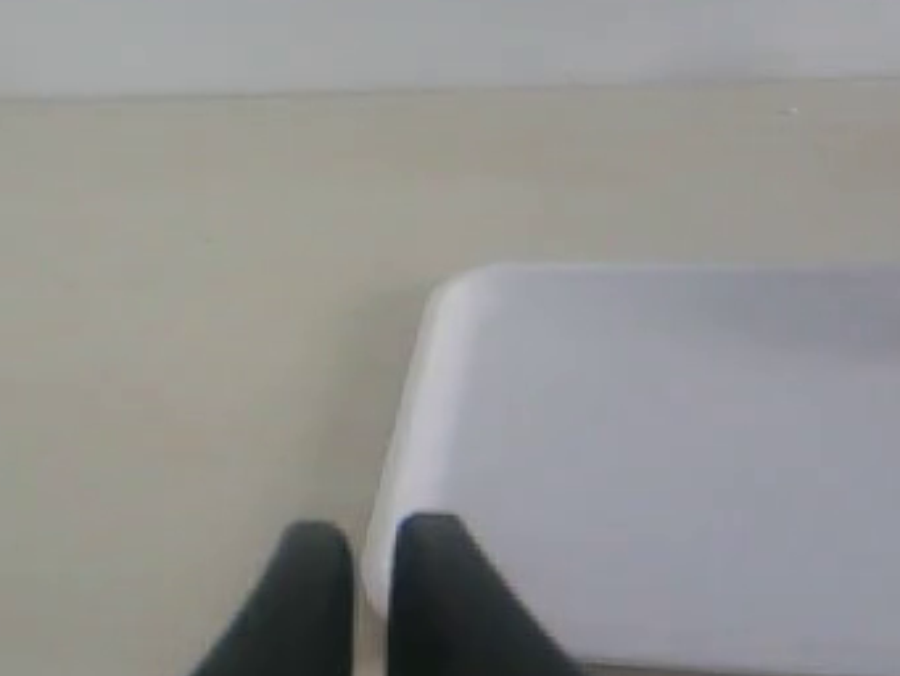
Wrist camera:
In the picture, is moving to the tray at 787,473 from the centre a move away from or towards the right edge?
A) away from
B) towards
B) towards
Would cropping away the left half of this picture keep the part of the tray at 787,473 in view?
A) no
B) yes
B) yes
